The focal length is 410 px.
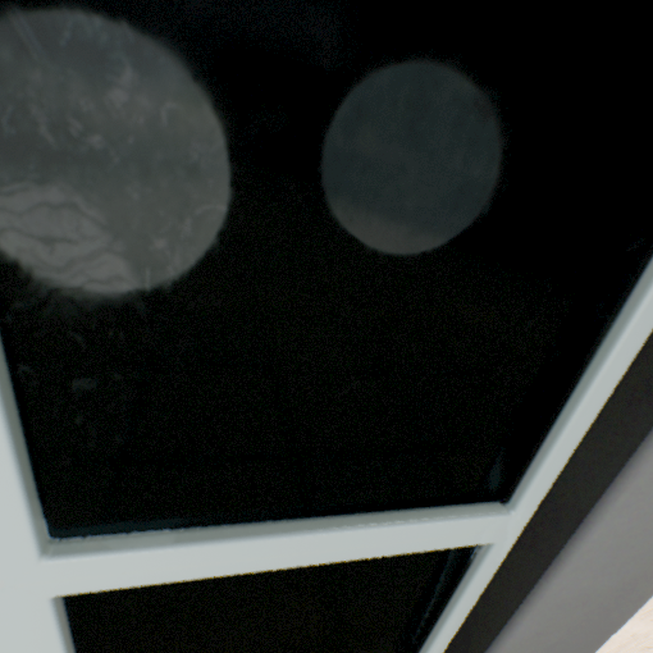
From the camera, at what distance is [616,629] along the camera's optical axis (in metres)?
0.75

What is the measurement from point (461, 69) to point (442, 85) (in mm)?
17

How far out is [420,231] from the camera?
38 centimetres

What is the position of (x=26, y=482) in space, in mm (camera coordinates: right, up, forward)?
(-288, -150, 387)

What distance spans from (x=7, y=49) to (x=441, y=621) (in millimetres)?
986

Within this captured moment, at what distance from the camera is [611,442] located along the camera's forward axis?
0.51m

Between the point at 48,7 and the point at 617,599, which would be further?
the point at 617,599

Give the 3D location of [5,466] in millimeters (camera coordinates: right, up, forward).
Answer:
(-288, -127, 364)

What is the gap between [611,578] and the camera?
0.62 m

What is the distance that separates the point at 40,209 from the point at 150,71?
12 cm

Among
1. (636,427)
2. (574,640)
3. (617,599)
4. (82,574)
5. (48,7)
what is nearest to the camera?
(48,7)

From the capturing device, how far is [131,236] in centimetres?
33

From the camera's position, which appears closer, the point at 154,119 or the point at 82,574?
the point at 154,119

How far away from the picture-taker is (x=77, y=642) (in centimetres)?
55

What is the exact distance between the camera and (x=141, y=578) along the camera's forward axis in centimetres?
48

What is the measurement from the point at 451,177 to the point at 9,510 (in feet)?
1.69

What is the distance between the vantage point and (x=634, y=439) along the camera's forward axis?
482mm

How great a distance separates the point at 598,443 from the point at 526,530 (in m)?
0.20

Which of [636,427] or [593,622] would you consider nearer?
[636,427]

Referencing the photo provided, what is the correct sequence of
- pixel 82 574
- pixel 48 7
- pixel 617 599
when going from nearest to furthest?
pixel 48 7 → pixel 82 574 → pixel 617 599

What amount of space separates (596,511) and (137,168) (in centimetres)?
64

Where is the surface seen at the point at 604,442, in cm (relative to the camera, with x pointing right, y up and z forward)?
(36, -15, 52)

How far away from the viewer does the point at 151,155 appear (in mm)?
304
